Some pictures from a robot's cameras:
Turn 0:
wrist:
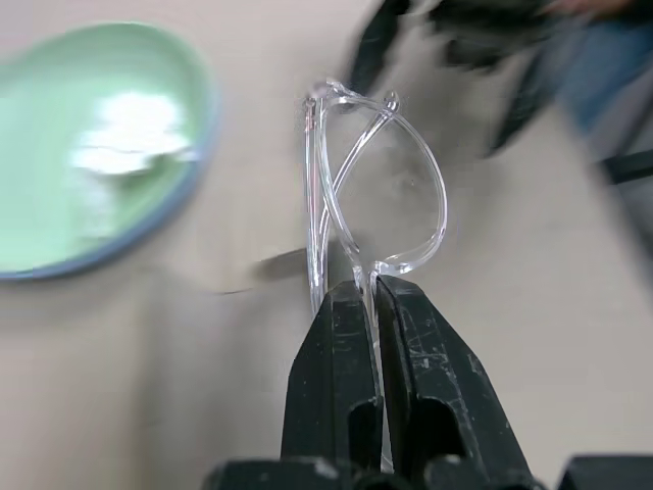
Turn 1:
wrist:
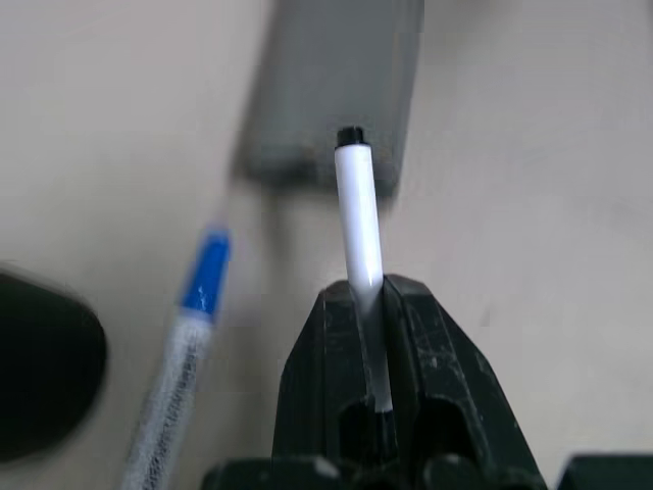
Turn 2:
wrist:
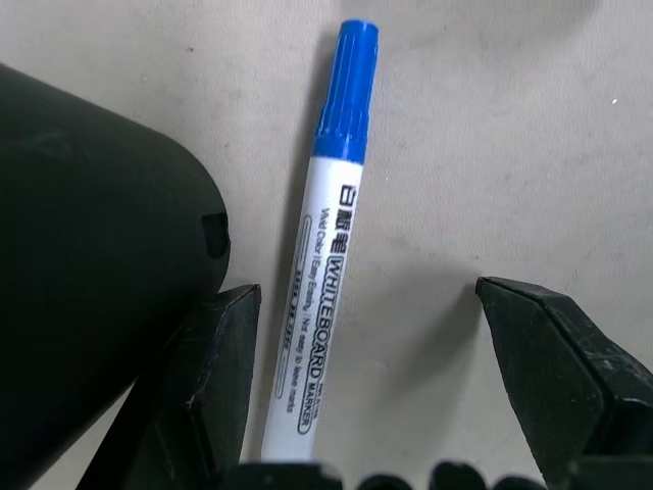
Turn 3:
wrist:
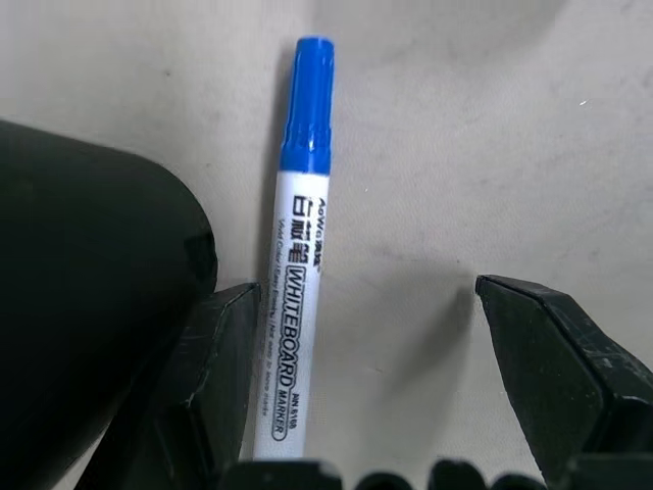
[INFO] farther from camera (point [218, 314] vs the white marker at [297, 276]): The white marker at [297, 276].
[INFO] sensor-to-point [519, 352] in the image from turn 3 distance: 0.086 meters.
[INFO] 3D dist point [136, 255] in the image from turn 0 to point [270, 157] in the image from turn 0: 0.094 meters.
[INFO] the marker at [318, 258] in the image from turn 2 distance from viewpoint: 0.097 meters.
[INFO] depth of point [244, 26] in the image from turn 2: 0.100 meters.
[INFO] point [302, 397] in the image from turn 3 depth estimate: 0.110 meters.
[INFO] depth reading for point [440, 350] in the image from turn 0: 0.068 meters.
